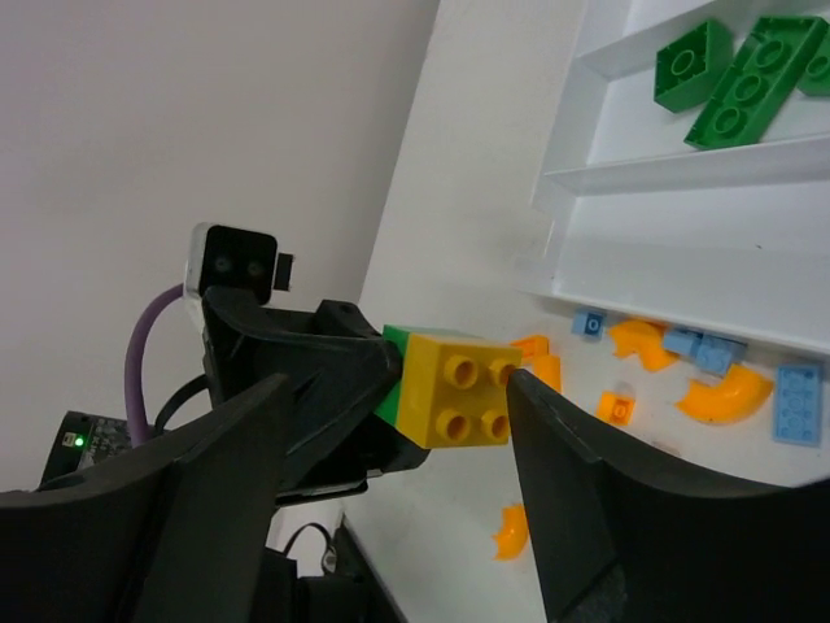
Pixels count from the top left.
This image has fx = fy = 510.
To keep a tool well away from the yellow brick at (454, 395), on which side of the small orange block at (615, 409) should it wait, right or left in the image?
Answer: right
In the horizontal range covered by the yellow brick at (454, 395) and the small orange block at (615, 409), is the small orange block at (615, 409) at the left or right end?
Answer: right
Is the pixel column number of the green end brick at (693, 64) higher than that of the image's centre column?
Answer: yes
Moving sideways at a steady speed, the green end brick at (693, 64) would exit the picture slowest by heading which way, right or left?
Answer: left
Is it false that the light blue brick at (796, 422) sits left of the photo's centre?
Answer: yes
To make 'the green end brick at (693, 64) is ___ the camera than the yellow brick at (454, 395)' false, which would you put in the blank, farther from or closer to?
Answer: closer to
